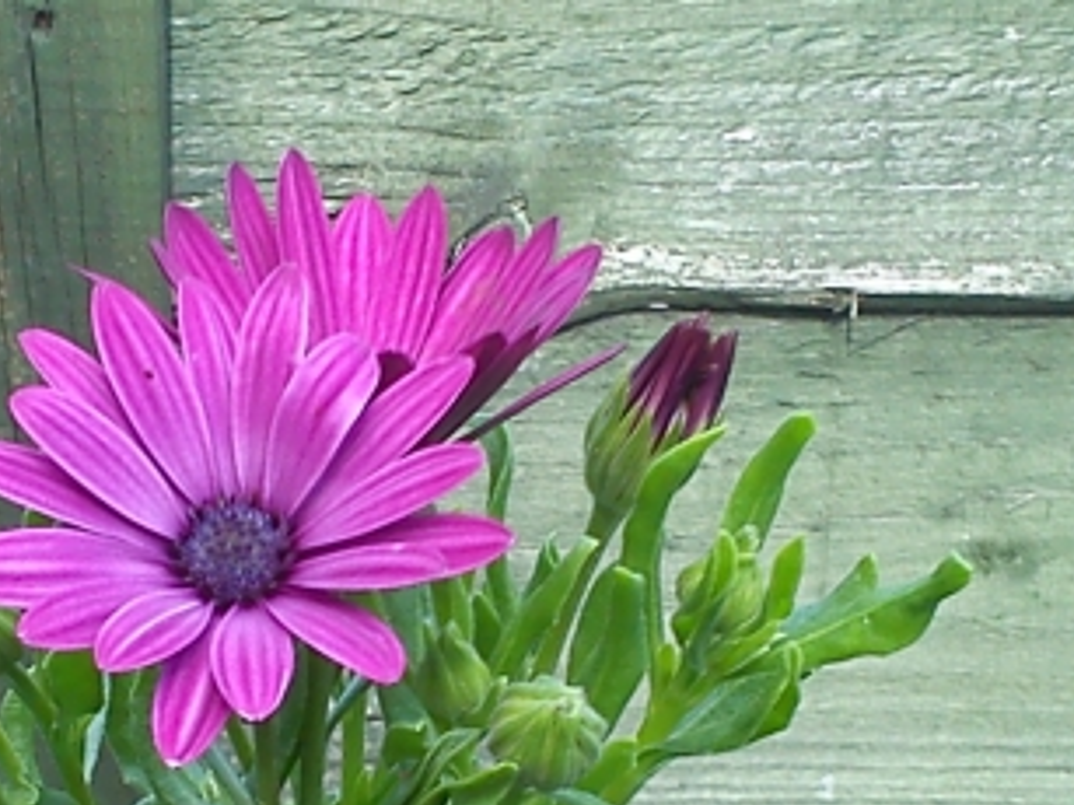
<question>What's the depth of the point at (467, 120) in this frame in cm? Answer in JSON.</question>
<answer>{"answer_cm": 44.2}</answer>
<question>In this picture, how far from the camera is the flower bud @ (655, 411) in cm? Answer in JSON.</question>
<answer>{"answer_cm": 32.0}</answer>
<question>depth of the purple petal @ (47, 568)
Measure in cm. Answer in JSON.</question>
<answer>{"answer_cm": 28.1}</answer>
